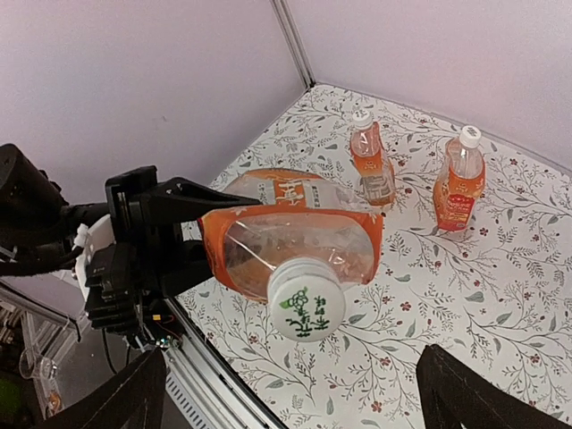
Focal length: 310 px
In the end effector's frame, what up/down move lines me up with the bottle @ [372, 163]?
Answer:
Move the gripper 41 millimeters down.
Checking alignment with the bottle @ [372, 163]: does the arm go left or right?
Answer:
I'd say right.
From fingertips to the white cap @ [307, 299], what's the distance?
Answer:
Something like 25 millimeters.
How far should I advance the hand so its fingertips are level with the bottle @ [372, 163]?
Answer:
Still 395 millimeters.
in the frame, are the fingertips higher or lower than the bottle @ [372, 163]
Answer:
In the frame, the fingertips appear lower than the bottle @ [372, 163].
